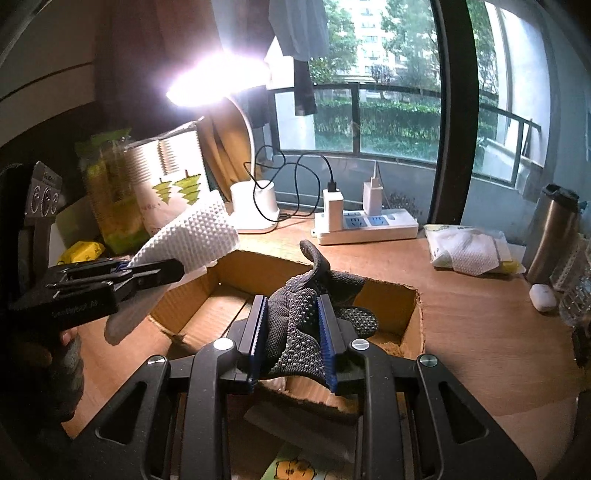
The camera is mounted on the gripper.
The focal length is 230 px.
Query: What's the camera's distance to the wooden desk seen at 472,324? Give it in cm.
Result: Relative to the camera, the wooden desk seen at 472,324 sits at a depth of 20.8 centimetres.
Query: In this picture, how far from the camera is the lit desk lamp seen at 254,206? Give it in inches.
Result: The lit desk lamp seen at 254,206 has a depth from the camera of 17.4 inches.
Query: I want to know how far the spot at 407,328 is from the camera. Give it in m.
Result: The distance between the lens and the spot at 407,328 is 0.199 metres.
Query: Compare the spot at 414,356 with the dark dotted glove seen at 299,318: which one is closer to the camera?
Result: Between the spot at 414,356 and the dark dotted glove seen at 299,318, the one closer to the camera is the dark dotted glove seen at 299,318.
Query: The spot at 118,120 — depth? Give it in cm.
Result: The spot at 118,120 lies at roughly 39.1 centimetres from the camera.
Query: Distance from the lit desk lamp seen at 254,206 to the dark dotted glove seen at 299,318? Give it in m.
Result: The lit desk lamp seen at 254,206 lies at a distance from the dark dotted glove seen at 299,318 of about 0.357 metres.
